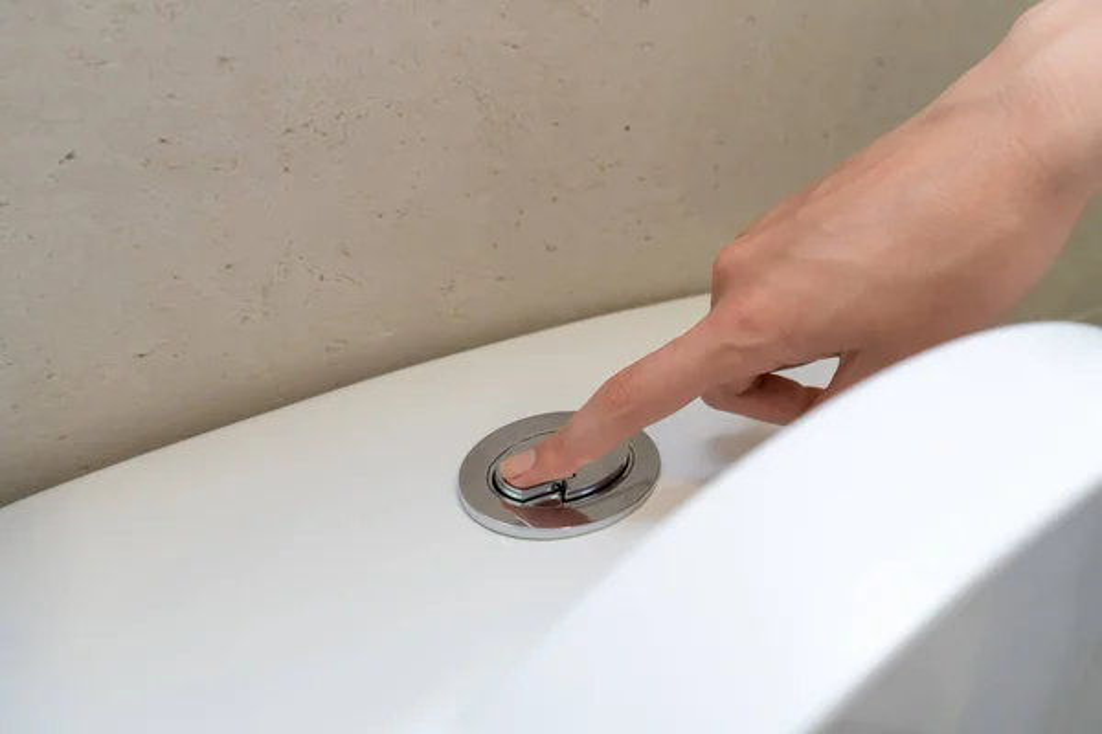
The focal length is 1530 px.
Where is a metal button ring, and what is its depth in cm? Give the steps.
Position in the image: (559, 496)
Edges: (460, 487), (656, 479)
Size in pixels = √((656 − 460)² + (487 − 479)²) = 196 px
Actual size ≈ 6.9 cm
Distance = focal length × actual size ÷ size in pixels = 1530 × 6.9 ÷ 196 = 53.9 cm
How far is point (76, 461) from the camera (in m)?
0.58
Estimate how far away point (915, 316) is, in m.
0.48
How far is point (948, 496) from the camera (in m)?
0.37
